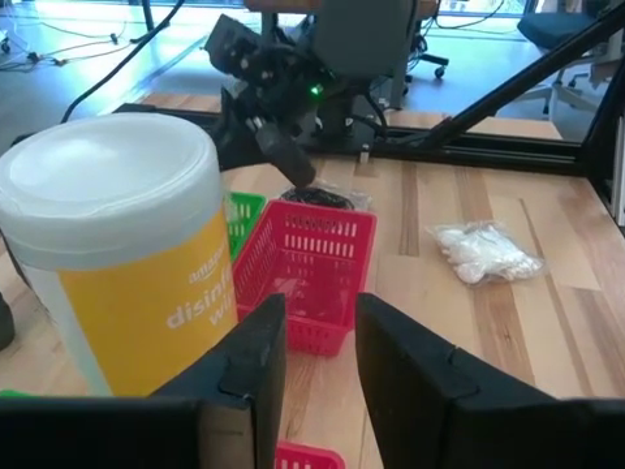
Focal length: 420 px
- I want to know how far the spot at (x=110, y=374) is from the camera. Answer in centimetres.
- 22.4 cm
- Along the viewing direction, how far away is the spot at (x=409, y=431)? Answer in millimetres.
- 72 mm
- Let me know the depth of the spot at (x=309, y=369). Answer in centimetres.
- 35.8 cm
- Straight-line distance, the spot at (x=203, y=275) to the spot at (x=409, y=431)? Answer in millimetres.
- 161 mm
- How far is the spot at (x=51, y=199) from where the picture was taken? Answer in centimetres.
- 16.8 cm
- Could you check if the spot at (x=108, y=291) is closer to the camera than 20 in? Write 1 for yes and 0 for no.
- 1
